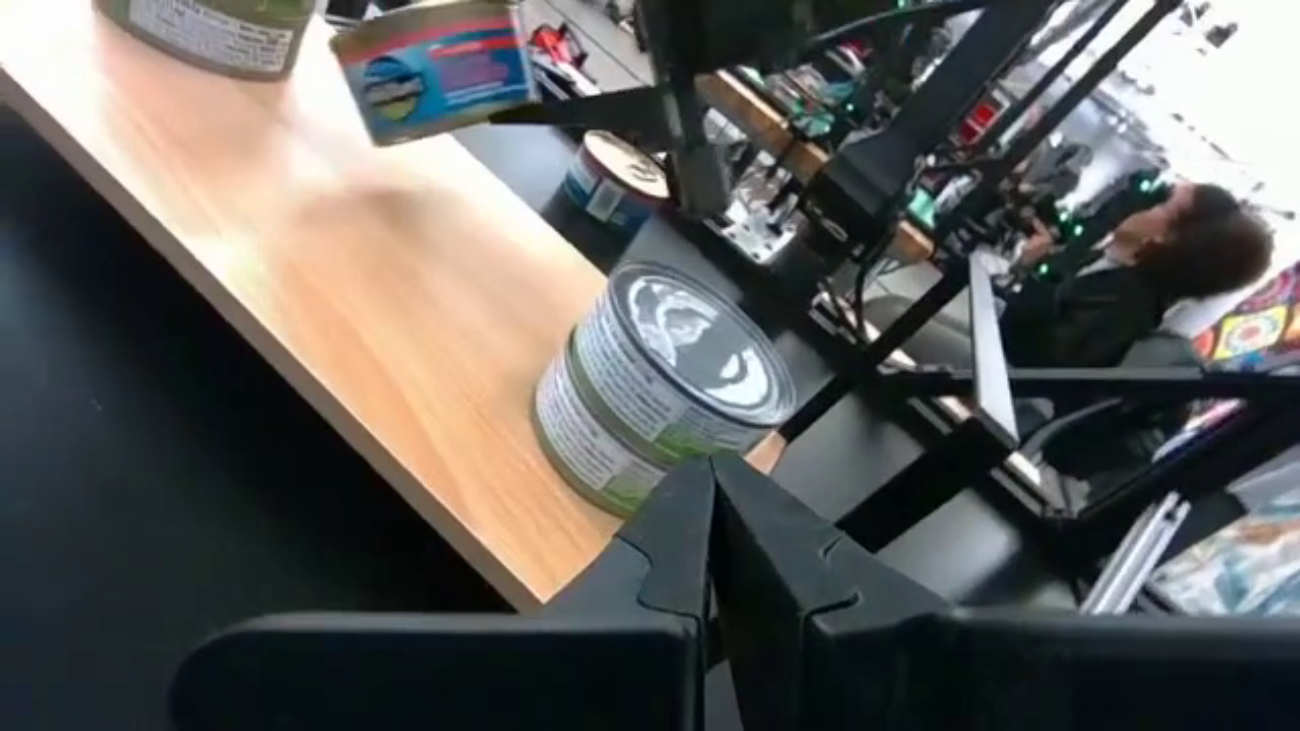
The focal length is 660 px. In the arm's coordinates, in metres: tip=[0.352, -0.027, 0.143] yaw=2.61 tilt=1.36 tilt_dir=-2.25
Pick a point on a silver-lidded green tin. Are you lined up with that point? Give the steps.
Silver-lidded green tin: at (661, 386)
Spot straight below the gripper: below the picture
Offset right in the picture ≈ 0.022 m
Offset up in the picture ≈ 0.097 m
Picture right, in the arm's axes = (cos(yaw), sin(yaw)) = (cos(2.61), sin(2.61)) = (-0.862, 0.507)
Picture up, in the arm's axes = (-sin(yaw), cos(yaw)) = (-0.507, -0.862)
Move = offset right × picture right + offset up × picture up = 0.022 × (-0.862, 0.507) + 0.097 × (-0.507, -0.862) = (-0.068, -0.072) m
New position = tip + move = (0.352, -0.027) + (-0.068, -0.072) = (0.284, -0.099) m
Length of the move = √((-0.068)² + (-0.072)²) = 0.099 m
Lined up (within 0.02 m)? 0.099 ≥ 0.02, so no
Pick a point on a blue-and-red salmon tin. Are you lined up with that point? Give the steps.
Blue-and-red salmon tin: at (437, 72)
Spot straight below the gripper: below the picture
Offset right in the picture ≈ -0.097 m
Offset up in the picture ≈ 0.214 m
Picture right, in the arm's axes = (cos(yaw), sin(yaw)) = (cos(2.61), sin(2.61)) = (-0.862, 0.507)
Picture up, in the arm's axes = (-sin(yaw), cos(yaw)) = (-0.507, -0.862)
Move = offset right × picture right + offset up × picture up = -0.097 × (-0.862, 0.507) + 0.214 × (-0.507, -0.862) = (-0.025, -0.234) m
New position = tip + move = (0.352, -0.027) + (-0.025, -0.234) = (0.327, -0.261) m
Length of the move = √((-0.025)² + (-0.234)²) = 0.235 m
Lined up (within 0.02 m)? 0.235 ≥ 0.02, so no
